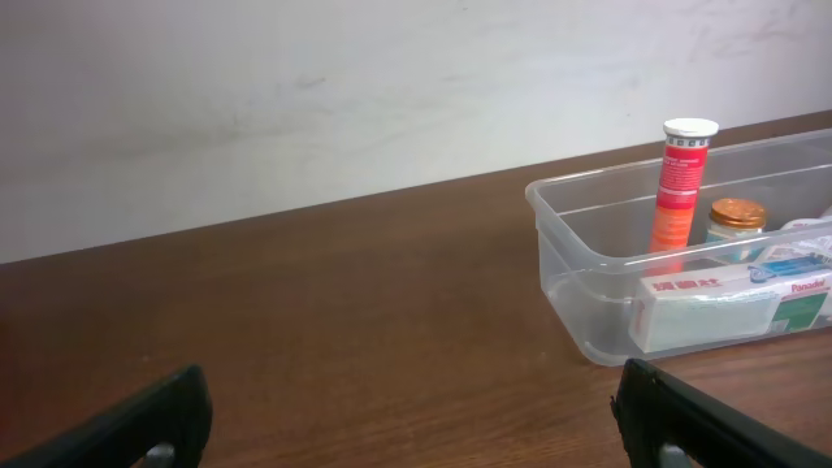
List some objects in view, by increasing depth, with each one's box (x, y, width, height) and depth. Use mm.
1. red orange tube: [650, 118, 69, 134]; 301 mm
2. small glass jar: [706, 199, 61, 65]; 355 mm
3. clear plastic container: [526, 130, 306, 235]; 375 mm

